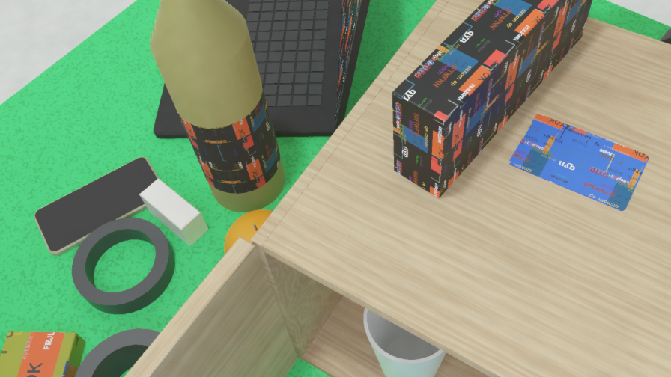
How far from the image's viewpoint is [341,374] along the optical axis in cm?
66.0

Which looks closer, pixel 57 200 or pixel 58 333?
pixel 58 333

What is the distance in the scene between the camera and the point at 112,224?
2.492ft

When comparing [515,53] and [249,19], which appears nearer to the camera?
[515,53]

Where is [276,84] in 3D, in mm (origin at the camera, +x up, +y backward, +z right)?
(131, -870, -74)

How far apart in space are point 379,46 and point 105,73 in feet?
1.21

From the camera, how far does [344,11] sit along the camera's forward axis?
2.845ft

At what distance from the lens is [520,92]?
0.51 meters

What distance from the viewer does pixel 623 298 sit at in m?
0.44

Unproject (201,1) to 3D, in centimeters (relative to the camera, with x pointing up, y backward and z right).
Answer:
(15.4, -56.7, -11.0)

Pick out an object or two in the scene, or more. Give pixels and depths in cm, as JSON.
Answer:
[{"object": "box", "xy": [478, 84], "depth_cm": 43.2}, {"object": "block", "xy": [174, 212], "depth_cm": 74.4}, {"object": "phone", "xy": [94, 206], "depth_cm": 79.5}]

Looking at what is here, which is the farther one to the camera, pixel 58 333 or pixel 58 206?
pixel 58 206

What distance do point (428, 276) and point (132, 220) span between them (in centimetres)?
41.7

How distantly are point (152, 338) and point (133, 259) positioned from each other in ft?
0.44

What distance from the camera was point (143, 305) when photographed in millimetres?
723

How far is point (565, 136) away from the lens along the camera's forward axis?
1.679 feet

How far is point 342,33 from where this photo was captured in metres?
0.86

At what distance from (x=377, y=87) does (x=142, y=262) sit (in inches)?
14.13
